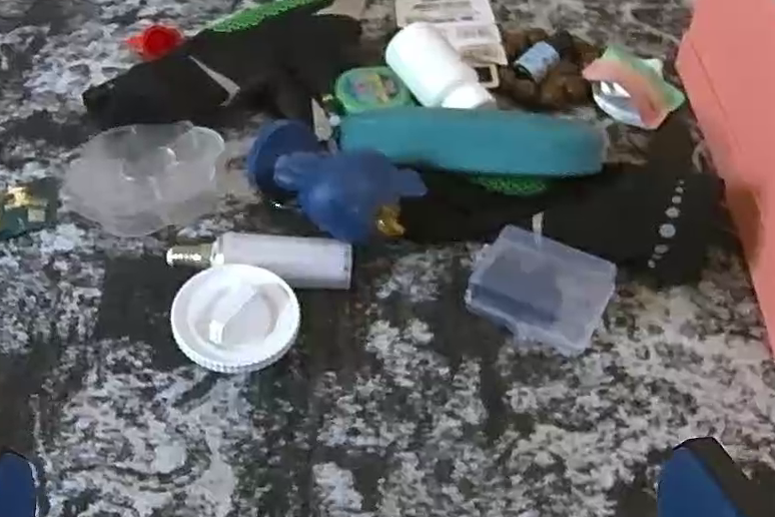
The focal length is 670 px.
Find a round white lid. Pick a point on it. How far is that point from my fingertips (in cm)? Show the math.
Where the fingertips would meet: at (340, 391), depth ≈ 13.1 cm
Round white lid: at (237, 317), depth ≈ 32.6 cm
Forward = object depth − fingertip depth = 32.6 − 13.1 = 19.5 cm
Right of the fingertips ≈ -5.1 cm
Down from the fingertips ≈ 1.5 cm
Total distance = √(forward² + right² + down²) = √(19.5² + (-5.1)² + 1.5²) = 20.2 cm
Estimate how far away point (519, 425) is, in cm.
29.4
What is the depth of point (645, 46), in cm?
52.9
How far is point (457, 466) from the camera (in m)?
0.28
